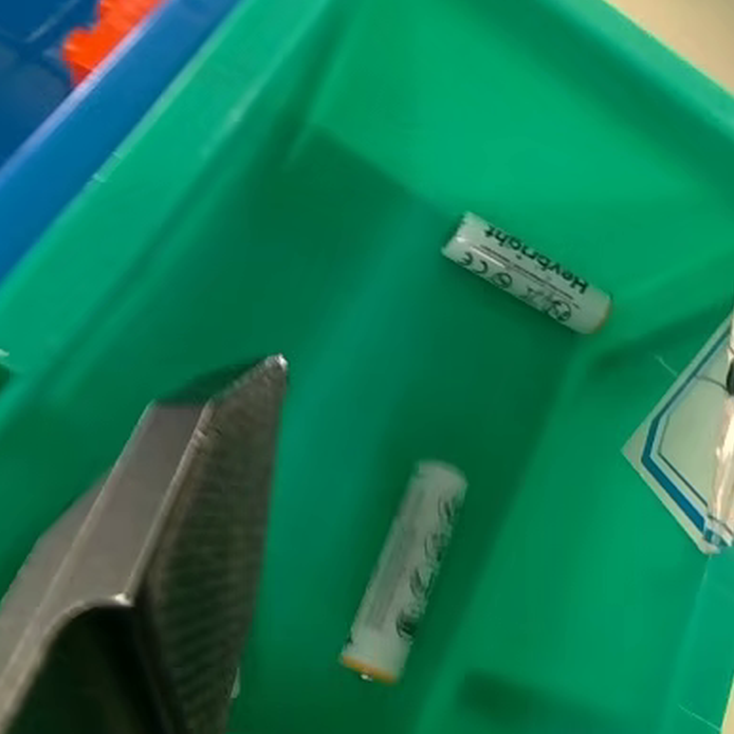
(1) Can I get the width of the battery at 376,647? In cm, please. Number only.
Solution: 1.5
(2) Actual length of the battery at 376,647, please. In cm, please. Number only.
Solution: 5.5
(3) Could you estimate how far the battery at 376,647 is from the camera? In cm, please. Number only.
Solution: 17.7
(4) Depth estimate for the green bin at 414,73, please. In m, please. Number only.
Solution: 0.175
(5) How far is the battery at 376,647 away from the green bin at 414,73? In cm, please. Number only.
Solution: 13.6
